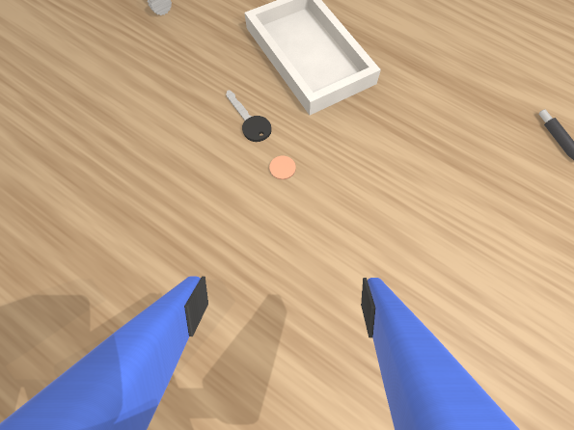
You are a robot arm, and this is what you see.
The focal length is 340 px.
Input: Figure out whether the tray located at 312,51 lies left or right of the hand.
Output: Right.
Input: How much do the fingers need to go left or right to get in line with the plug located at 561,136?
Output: 20.8 cm to the right.
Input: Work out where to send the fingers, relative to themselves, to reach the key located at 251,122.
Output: 3.5 cm to the left / 5.5 cm up / 15.7 cm forward.
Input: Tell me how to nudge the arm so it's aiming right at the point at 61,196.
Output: 16.7 cm to the left / 0.8 cm up.
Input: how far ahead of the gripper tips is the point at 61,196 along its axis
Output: 11.1 cm.
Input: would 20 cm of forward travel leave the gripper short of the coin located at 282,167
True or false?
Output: False.
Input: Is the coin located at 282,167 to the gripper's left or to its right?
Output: Left.
